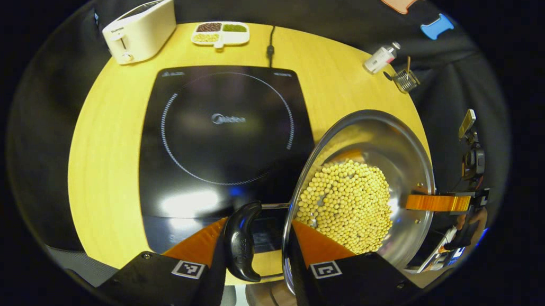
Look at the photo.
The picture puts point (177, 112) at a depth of 23 cm.
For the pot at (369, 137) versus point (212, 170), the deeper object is point (212, 170).
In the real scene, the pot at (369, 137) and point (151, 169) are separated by 31 cm, point to point.
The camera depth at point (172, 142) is 22 cm.
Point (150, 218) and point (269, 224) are 17 cm apart.
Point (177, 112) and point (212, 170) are 12 cm apart.
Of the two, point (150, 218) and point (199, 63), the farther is point (199, 63).
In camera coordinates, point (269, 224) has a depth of 21 cm.
